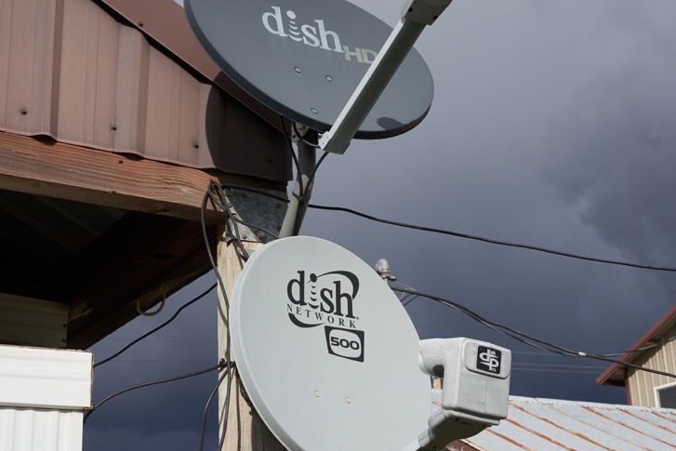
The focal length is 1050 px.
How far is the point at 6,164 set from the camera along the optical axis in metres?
4.91

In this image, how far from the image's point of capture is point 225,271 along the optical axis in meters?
5.31

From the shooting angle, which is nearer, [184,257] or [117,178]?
[117,178]

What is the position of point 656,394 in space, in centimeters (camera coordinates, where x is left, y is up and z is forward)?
(-624, -331, 2035)

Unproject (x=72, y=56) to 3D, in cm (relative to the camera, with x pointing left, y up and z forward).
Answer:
(131, 84, 526)

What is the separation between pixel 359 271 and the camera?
500 centimetres

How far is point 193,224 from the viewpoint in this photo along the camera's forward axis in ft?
19.2

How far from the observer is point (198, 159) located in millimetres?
5418

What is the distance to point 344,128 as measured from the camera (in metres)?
4.85

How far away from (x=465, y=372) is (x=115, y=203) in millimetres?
2565

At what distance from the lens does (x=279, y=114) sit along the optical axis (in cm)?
539

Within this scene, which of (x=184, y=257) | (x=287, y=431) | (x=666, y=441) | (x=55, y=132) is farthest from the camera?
(x=666, y=441)

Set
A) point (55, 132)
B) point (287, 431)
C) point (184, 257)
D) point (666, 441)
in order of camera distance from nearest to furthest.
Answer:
point (287, 431) < point (55, 132) < point (184, 257) < point (666, 441)

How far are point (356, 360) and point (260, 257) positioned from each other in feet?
2.23

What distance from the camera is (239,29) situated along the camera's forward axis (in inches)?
207

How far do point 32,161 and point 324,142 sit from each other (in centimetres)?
137

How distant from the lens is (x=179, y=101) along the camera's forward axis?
5.50 metres

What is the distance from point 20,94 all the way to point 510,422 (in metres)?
8.91

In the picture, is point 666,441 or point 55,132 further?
point 666,441

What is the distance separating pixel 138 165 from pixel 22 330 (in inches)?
126

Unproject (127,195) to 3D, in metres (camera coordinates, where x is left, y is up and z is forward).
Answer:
(1.02, 0.15, 5.19)

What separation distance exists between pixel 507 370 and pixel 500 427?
9316mm
